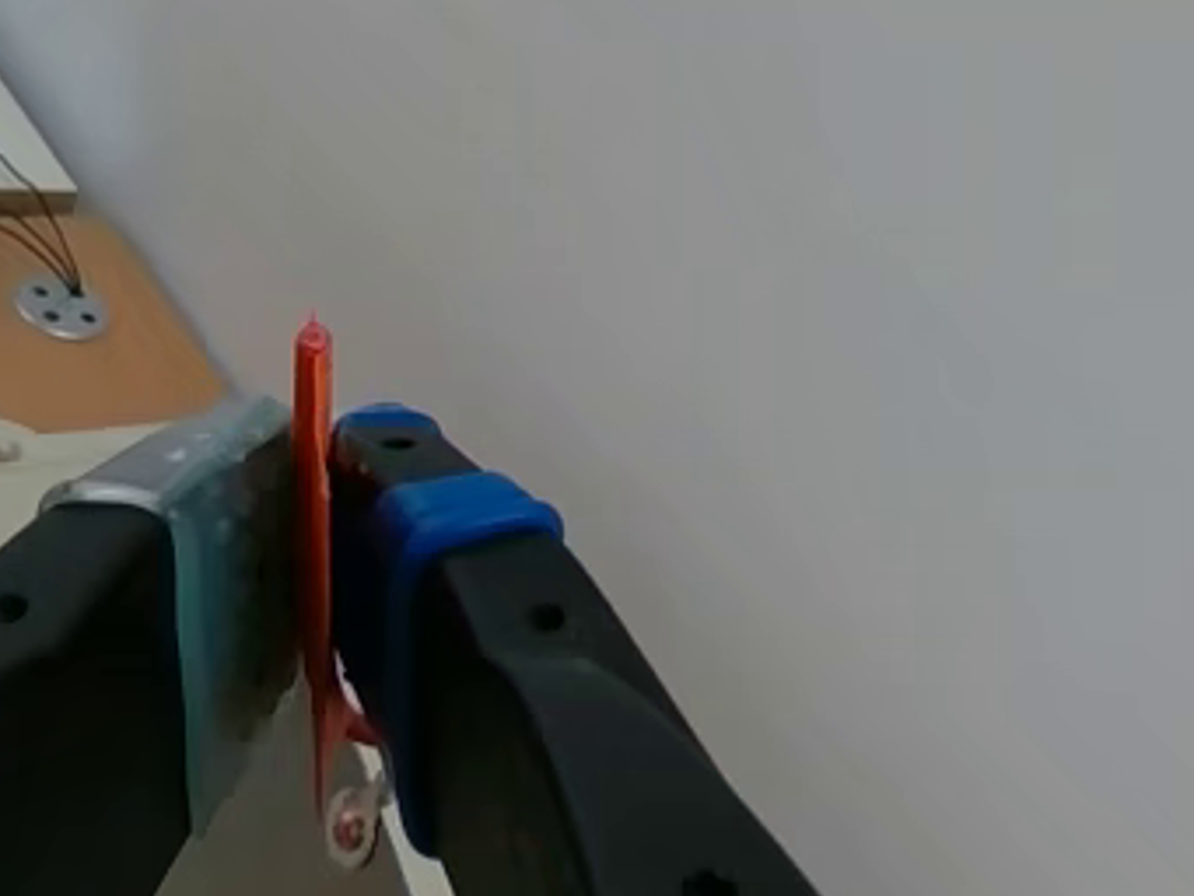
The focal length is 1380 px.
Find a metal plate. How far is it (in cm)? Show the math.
Location: (61, 313)
Edge pixels: (15, 295), (106, 323)
Span in the image = √((106 - 15)² + (323 - 295)²) = 95 px
Actual span ≈ 7.0 cm
Distance = focal length × actual span / span in the image = 1380 × 7.0 / 95 = 101.7 cm
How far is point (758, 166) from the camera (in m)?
0.721
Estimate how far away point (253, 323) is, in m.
1.050
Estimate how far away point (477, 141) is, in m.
0.863
